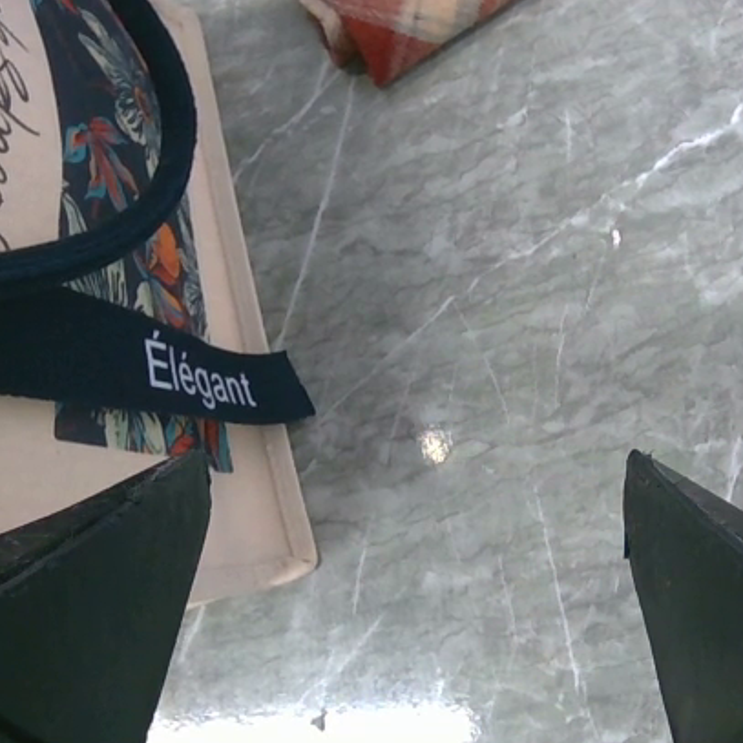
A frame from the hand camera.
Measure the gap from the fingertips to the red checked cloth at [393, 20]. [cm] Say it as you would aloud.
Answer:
Thirty centimetres.
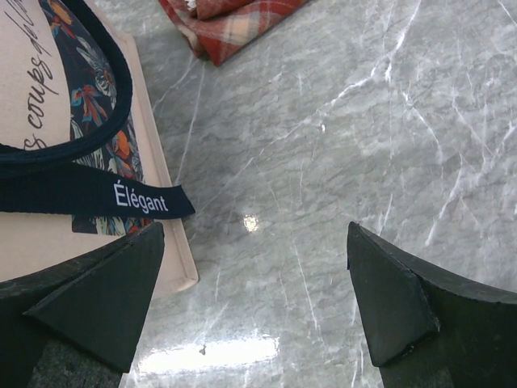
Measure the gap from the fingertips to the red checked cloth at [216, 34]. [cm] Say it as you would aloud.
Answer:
Thirty centimetres.
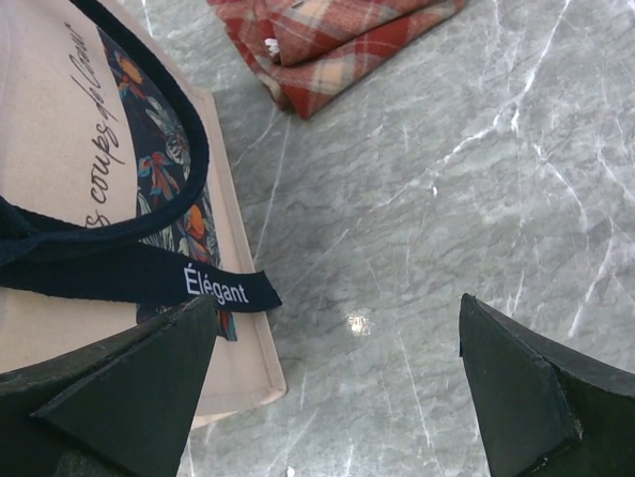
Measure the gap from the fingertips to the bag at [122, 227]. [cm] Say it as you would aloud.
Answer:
Fourteen centimetres.
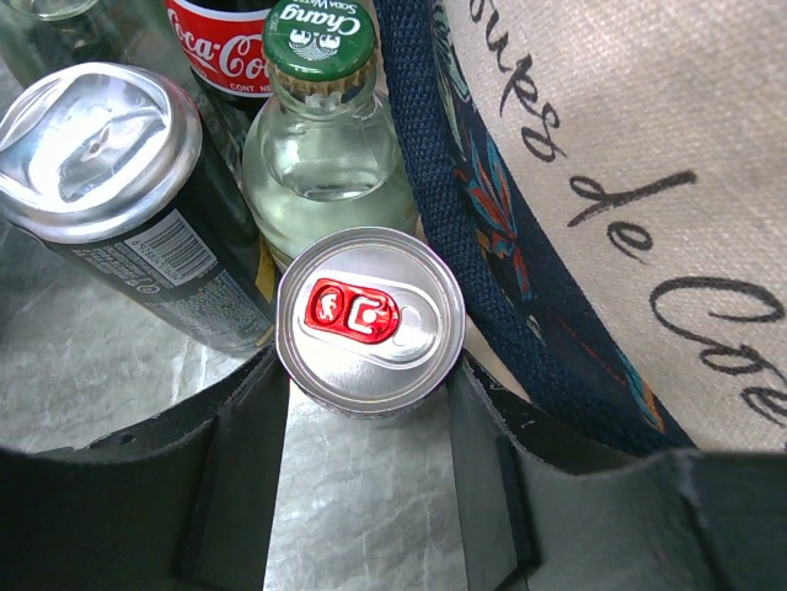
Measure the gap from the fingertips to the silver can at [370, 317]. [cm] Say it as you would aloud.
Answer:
Three centimetres.
